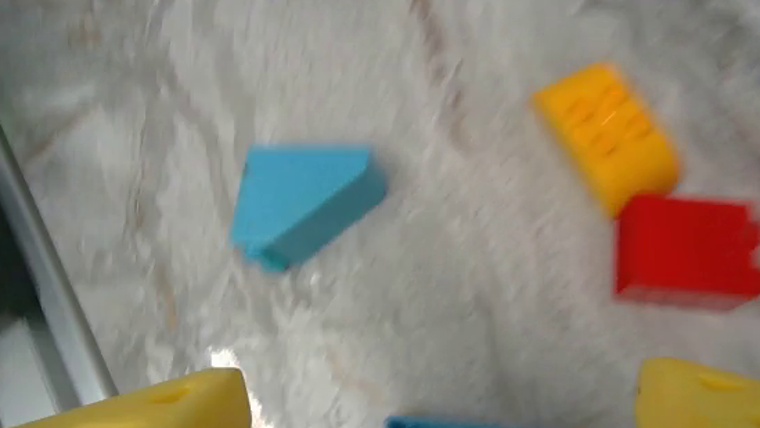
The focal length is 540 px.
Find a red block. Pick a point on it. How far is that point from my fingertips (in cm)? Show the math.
Where the fingertips would meet: pixel (441, 388), depth ≈ 9.3 cm
Red block: pixel (687, 251), depth ≈ 17.2 cm
Forward = object depth − fingertip depth = 17.2 − 9.3 = 7.9 cm
Right of the fingertips ≈ 8.0 cm
Down from the fingertips ≈ -1.4 cm
Straight-line distance = √(forward² + right² + down²) = √(7.9² + 8.0² + (-1.4)²) = 11.3 cm
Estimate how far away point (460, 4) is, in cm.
25.8
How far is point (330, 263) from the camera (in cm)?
21.6
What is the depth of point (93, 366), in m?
0.211
